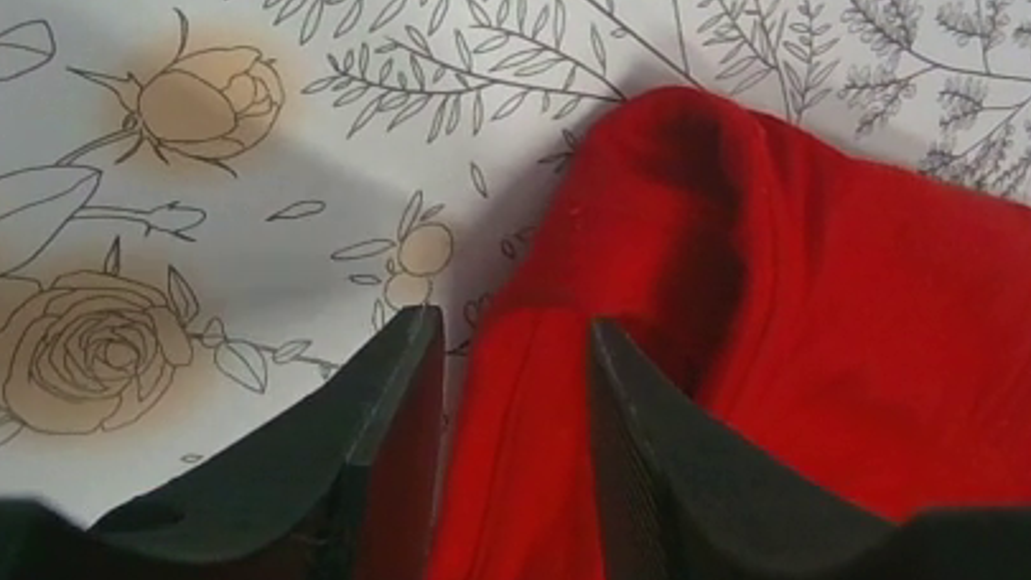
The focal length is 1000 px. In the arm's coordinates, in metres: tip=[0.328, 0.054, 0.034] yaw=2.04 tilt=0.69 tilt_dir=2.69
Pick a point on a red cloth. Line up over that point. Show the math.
Red cloth: pixel (927, 342)
Where the gripper would land: (437, 270)
Gap right in the image: about 0.128 m
Gap up in the image: about -0.056 m
Image right, in the arm's axes = (cos(yaw), sin(yaw)) = (cos(2.04), sin(2.04)) = (-0.452, 0.892)
Image up, in the arm's axes = (-sin(yaw), cos(yaw)) = (-0.892, -0.452)
Move = gap right * image right + gap up * image up = 0.128 * (-0.452, 0.892) + (-0.056) * (-0.892, -0.452) = (-0.008, 0.139) m
Goal = tip + move = (0.328, 0.054) + (-0.008, 0.139) = (0.320, 0.193) m
Distance to move = sqrt((-0.008)^2 + 0.139^2) = 0.139 m
Lined up before the move (within 0.02 m)? 0.139 >= 0.02, so no
